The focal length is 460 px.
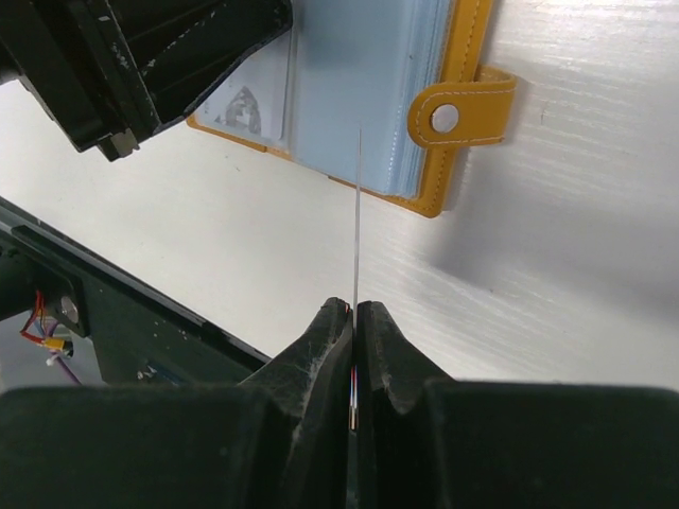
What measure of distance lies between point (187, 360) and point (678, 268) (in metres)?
0.34

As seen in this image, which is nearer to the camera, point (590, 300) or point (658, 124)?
point (658, 124)

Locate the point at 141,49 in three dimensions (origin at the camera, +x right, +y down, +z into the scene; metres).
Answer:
(-0.066, -0.069, 0.156)

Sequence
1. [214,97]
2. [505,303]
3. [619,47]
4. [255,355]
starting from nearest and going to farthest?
[619,47] < [505,303] < [214,97] < [255,355]

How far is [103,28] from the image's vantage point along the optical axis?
13.1 cm

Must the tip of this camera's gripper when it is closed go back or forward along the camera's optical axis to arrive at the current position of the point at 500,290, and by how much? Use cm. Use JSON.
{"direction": "forward", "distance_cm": 4.2}

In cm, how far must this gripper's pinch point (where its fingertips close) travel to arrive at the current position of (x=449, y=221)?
7.0

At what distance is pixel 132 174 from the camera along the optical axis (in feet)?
1.08

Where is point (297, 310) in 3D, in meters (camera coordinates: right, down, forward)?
(-0.024, 0.033, 0.275)

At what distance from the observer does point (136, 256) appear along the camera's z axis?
36.9cm

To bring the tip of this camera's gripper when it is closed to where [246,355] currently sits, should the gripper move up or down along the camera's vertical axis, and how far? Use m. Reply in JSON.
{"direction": "down", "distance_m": 0.054}

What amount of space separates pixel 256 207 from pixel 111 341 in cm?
27.1

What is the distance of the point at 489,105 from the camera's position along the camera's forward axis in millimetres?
158

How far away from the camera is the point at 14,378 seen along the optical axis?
70.6 centimetres

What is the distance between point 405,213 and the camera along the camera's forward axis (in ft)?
0.68

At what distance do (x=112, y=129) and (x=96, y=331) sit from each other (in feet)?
1.22

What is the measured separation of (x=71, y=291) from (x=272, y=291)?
0.862 feet

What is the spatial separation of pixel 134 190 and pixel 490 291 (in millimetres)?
263

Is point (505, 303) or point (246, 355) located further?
point (246, 355)

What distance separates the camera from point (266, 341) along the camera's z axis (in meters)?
0.30

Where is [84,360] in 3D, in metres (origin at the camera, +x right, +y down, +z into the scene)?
(-0.277, 0.115, 0.509)

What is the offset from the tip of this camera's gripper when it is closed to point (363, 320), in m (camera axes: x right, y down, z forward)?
(0.001, 0.000, -0.029)

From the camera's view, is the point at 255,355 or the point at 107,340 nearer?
the point at 255,355

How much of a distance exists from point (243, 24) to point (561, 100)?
12.2 centimetres

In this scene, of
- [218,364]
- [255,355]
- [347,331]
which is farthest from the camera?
[218,364]

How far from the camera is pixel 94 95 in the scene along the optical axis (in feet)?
0.46

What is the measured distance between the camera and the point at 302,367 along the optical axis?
87mm
